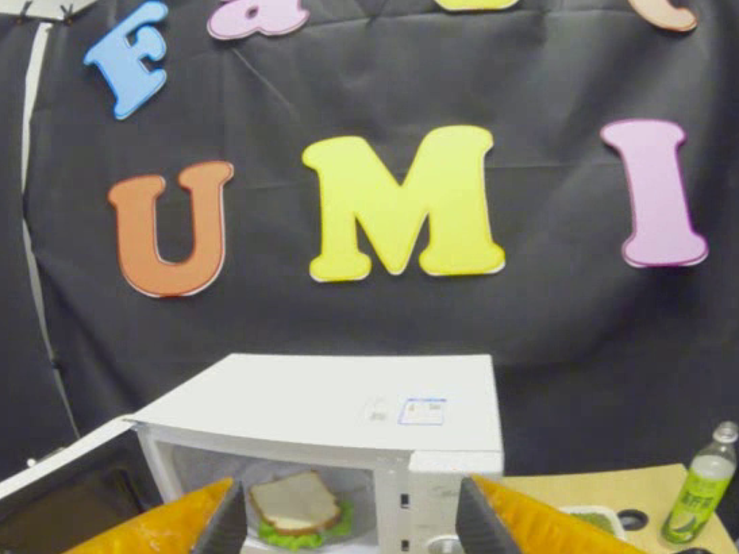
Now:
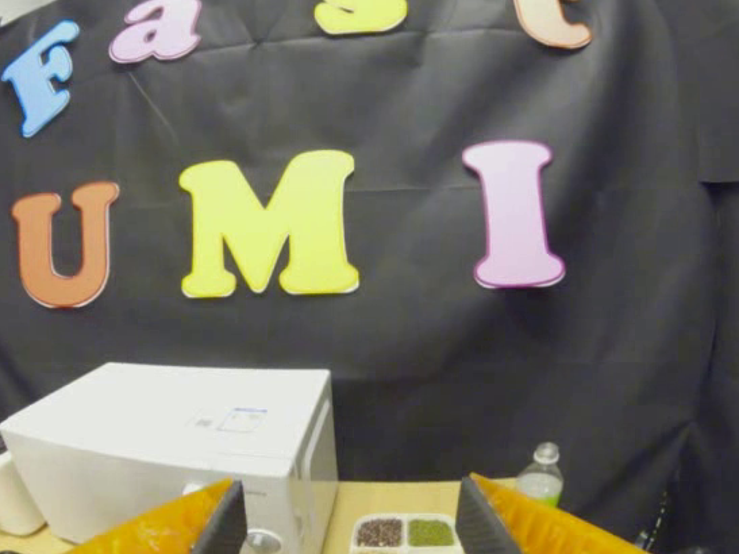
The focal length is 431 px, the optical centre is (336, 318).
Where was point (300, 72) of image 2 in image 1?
[423, 47]
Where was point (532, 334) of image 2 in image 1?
[673, 316]
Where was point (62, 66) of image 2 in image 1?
[154, 46]
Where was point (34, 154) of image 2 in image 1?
[130, 137]
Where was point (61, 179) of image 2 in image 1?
[164, 160]
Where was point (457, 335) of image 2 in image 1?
[603, 318]
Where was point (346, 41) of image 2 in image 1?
[466, 17]
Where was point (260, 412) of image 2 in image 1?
[439, 402]
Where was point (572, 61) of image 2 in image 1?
[685, 43]
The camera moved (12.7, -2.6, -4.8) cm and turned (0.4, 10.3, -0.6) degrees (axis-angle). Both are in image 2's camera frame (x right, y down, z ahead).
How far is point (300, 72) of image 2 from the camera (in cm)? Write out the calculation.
Match in image 1: (423, 47)
Lens distortion: too large to triangulate
Depth by eye ~ 74.4 cm
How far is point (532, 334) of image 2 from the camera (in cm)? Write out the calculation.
Match in image 1: (673, 316)
Lens distortion: too large to triangulate
Depth by eye ~ 74.4 cm
